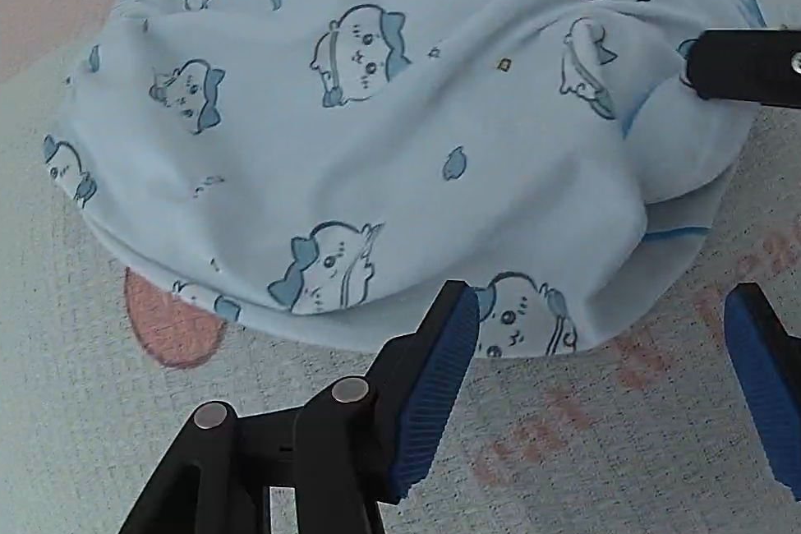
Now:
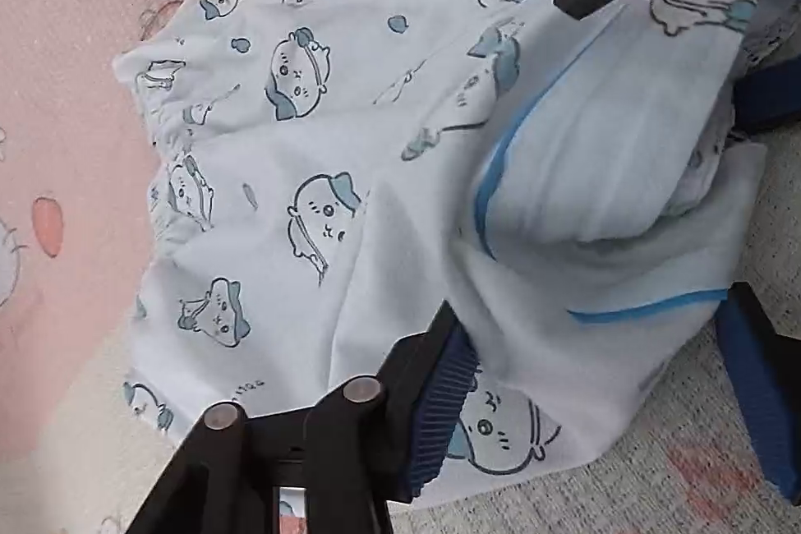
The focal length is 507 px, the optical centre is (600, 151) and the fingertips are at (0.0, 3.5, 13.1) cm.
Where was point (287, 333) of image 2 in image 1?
[272, 142]
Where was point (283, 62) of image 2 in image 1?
out of view
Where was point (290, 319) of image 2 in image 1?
[280, 129]
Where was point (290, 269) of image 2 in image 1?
[299, 79]
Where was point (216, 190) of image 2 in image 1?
out of view
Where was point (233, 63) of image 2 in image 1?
out of view
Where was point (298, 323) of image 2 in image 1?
[290, 136]
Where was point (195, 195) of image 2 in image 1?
out of view
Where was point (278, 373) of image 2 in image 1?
[247, 178]
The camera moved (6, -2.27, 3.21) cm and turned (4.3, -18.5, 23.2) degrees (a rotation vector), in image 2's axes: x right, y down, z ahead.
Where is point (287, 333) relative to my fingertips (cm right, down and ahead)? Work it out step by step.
In image 1: (272, 142)
Lens distortion: too large to triangulate
Estimated depth ~ 14.4 cm
Right of the camera ~ -10.9 cm
Down from the camera ~ 6.3 cm
From the fingertips = (right, down, depth) - fingertips = (-10.9, 6.3, 14.4) - (0.0, 3.5, 13.1) = (-10.9, 2.8, 1.3) cm
Between the fingers? no
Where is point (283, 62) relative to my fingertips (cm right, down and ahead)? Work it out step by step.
In image 1: out of view, so can't triangulate
Estimated depth ~ 20.8 cm
Right of the camera ~ -15.4 cm
Down from the camera ~ -4.3 cm
From the fingertips = (right, down, depth) - fingertips = (-15.4, -4.3, 20.8) - (0.0, 3.5, 13.1) = (-15.4, -7.8, 7.7) cm
Between the fingers? no
